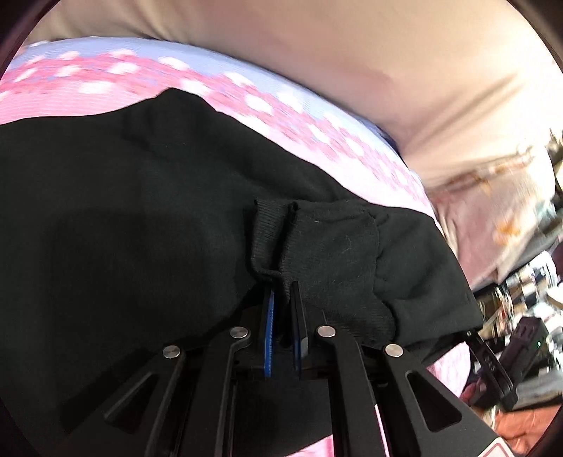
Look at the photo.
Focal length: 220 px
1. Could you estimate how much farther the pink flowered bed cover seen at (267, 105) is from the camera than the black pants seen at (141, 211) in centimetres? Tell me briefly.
Approximately 14.8 centimeters.
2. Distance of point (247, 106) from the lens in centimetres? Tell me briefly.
Roughly 23.7 centimeters.
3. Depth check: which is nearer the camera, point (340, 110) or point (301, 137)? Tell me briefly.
That's point (301, 137).
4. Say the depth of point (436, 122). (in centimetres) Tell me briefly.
Roughly 38.1 centimeters from the viewpoint.
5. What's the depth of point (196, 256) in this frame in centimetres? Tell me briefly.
It's roughly 12.2 centimeters from the lens.
